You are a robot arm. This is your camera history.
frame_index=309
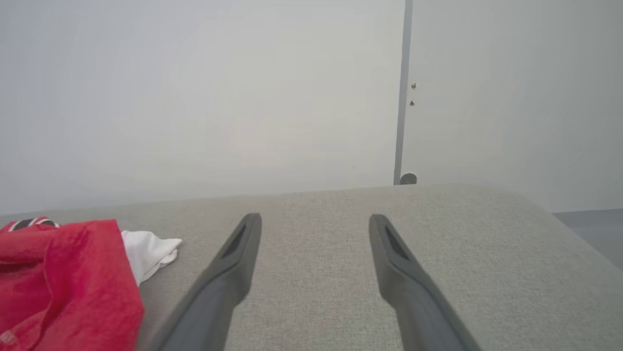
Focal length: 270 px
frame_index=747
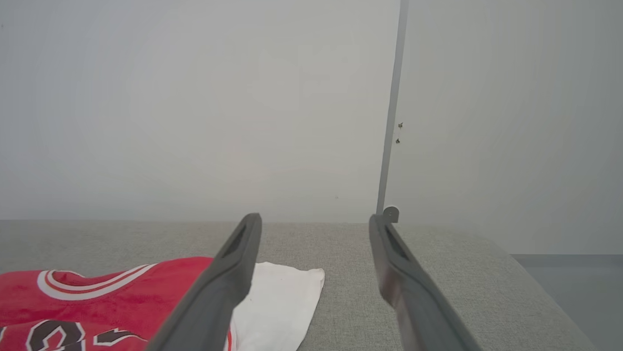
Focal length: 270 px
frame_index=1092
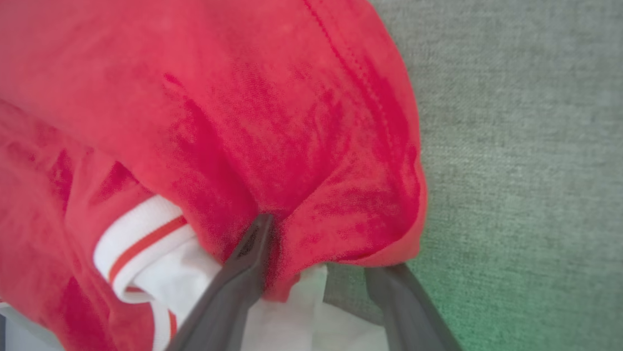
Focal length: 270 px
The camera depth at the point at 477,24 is 3.4 inches.
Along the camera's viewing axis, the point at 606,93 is 3.0 inches out.
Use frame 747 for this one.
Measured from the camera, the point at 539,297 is 12.5 inches away.
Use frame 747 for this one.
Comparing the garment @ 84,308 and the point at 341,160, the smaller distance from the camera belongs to the garment @ 84,308.
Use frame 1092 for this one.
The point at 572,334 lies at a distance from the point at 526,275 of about 0.9 inches.
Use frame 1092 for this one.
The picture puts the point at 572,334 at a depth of 3.0 inches.
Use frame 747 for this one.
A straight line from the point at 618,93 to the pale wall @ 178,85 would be 38.1 inches long.
